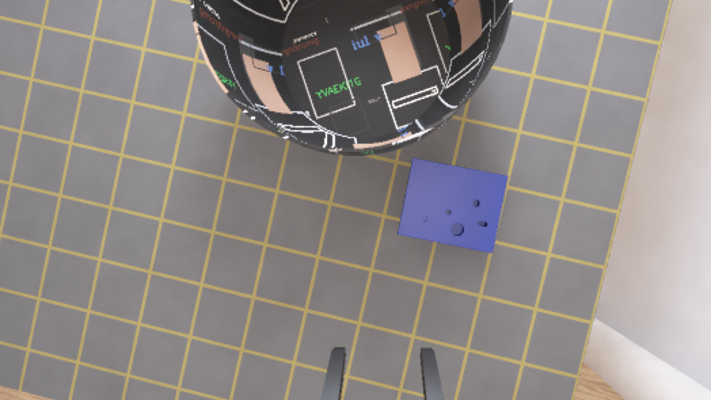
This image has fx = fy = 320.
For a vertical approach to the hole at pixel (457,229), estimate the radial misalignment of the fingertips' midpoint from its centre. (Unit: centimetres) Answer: about 6.7 cm
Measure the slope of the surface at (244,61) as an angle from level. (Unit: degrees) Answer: about 75°
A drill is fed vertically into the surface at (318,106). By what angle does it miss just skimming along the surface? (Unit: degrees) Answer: about 90°
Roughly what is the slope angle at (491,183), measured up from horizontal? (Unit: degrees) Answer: about 0°
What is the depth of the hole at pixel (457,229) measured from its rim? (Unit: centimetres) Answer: about 0.9 cm
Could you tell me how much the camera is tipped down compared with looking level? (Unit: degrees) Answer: about 82°
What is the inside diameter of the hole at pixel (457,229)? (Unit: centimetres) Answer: about 1.3 cm
